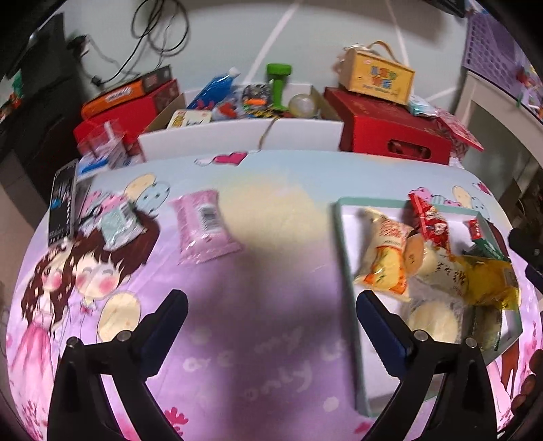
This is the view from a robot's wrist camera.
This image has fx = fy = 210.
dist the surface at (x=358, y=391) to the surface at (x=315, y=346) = 6.0 cm
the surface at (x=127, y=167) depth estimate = 32.6 cm
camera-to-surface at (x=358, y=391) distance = 12.6 cm
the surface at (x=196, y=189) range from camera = 27.6 cm
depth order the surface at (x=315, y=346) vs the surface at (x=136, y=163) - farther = the surface at (x=136, y=163)
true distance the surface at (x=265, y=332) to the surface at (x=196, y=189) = 20.8 cm
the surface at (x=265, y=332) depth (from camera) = 17.1 cm
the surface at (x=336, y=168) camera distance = 31.2 cm
